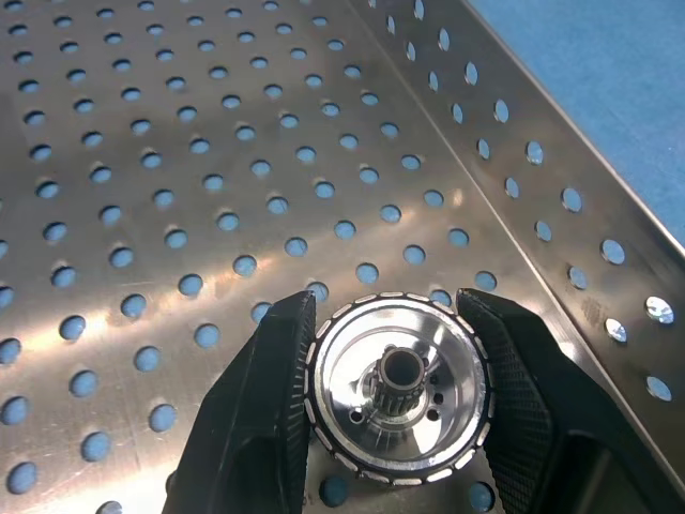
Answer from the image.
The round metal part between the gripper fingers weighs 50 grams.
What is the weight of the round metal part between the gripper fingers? 50 grams
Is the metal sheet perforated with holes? Yes, the metal sheet has many round holes in it.
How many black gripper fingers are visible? There are two black gripper fingers.
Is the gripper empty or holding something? The gripper is holding a round, shiny metal part.
Guess how far the spot at (398, 389) is from the lens. [cm] Tell me briefly. Close to 7.5 cm.
Could you estimate how far the surface at (489, 287) is from the camera? [cm] Tell me briefly. About 13.6 cm.
Of the two, the surface at (665, 35) and the surface at (668, 146), which one is farther back? Tell me briefly. It's the surface at (665, 35).
